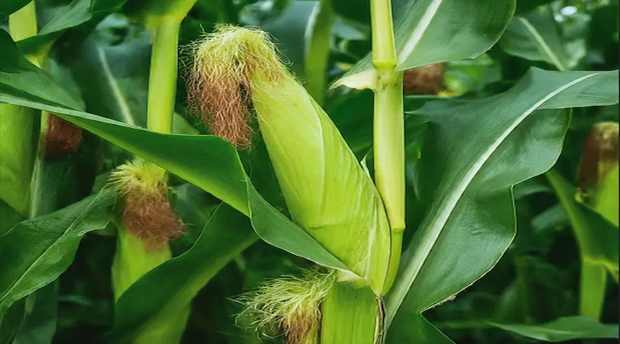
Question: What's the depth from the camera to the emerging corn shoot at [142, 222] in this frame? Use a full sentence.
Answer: The emerging corn shoot at [142, 222] appears at a camera distance of 75.2 cm.

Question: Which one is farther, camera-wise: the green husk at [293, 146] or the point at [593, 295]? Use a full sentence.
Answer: Of the green husk at [293, 146] and the point at [593, 295], the one with the larger depth is the point at [593, 295].

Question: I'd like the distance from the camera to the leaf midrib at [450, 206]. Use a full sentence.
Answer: The z-distance from the camera to the leaf midrib at [450, 206] is 75.6 cm.

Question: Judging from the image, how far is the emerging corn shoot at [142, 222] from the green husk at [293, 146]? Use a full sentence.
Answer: Measured point to point, the emerging corn shoot at [142, 222] and the green husk at [293, 146] are 16.4 cm apart.

